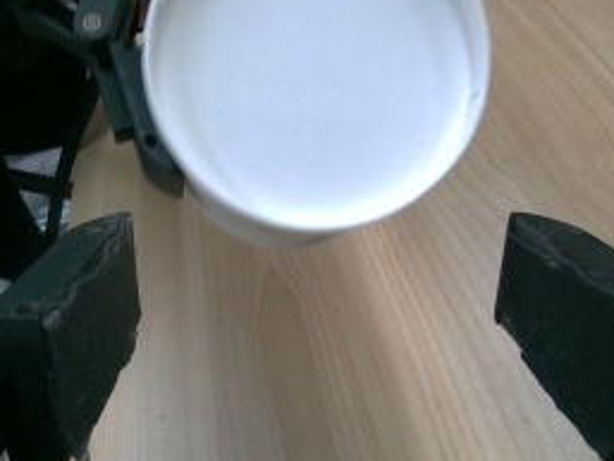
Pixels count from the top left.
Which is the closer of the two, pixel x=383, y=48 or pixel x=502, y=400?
pixel x=383, y=48

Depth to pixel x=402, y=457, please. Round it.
8 in

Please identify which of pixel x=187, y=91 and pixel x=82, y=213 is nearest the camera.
pixel x=187, y=91

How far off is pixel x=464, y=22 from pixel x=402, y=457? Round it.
7 in

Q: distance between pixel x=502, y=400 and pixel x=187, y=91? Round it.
7 in

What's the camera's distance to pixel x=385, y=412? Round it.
8 in

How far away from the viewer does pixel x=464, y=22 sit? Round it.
3 in

